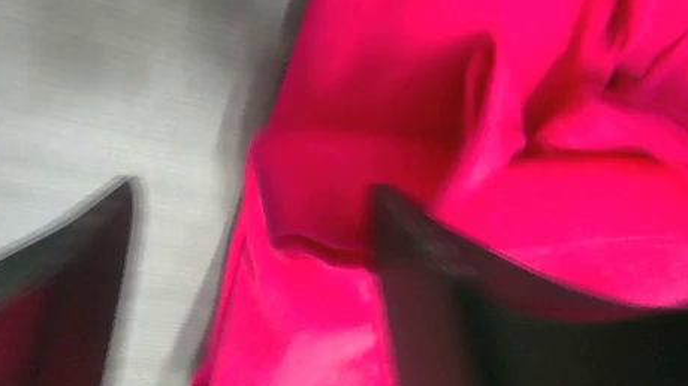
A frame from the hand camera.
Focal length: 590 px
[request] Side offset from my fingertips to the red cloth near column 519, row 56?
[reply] right 7.8 centimetres
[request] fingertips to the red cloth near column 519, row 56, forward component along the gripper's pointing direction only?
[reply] about 4.3 centimetres
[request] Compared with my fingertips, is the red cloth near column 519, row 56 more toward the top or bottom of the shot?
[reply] top
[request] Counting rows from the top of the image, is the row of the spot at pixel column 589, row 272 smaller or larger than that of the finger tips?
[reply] larger
